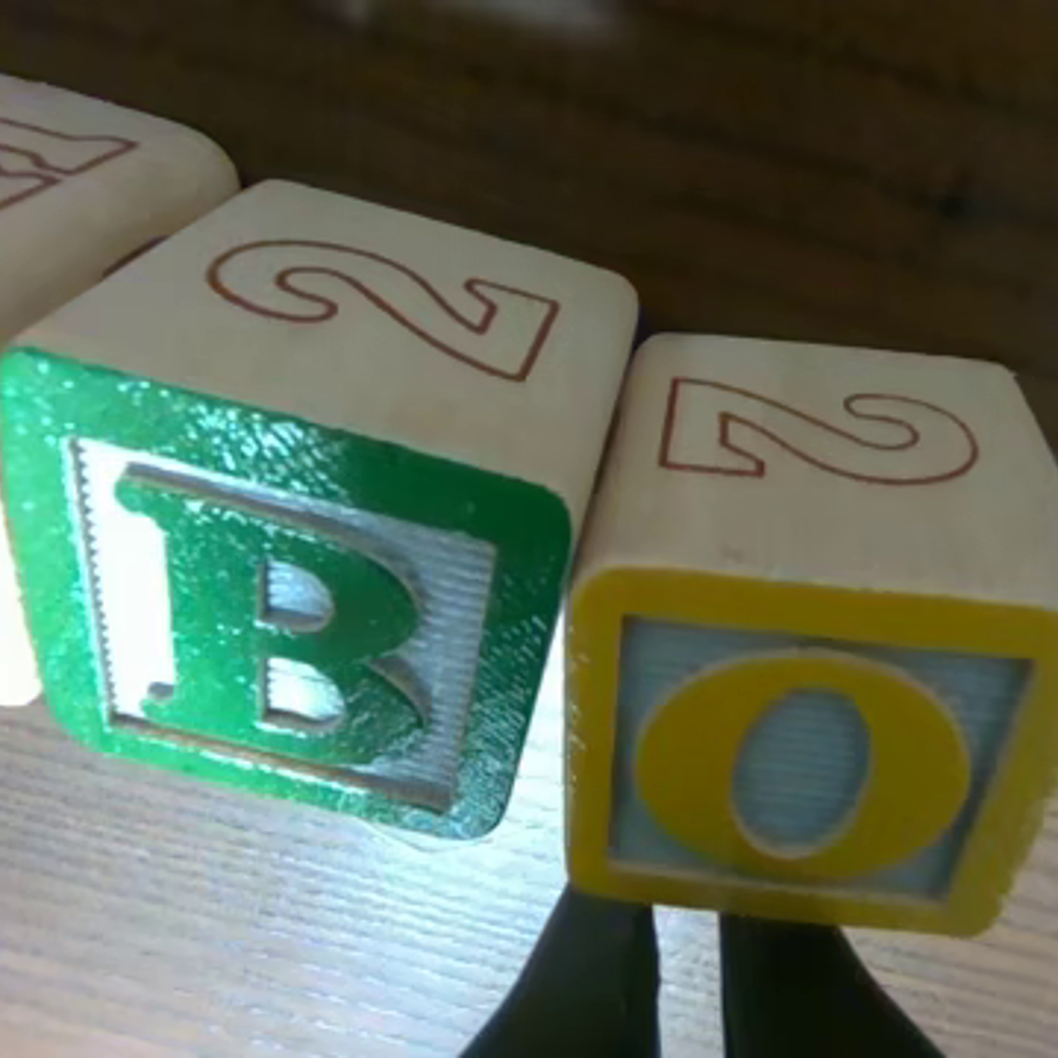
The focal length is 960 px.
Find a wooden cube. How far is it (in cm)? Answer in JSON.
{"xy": [847, 627], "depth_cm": 5.0}
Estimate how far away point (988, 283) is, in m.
0.070
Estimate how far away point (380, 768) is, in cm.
6.0
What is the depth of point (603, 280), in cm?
7.0
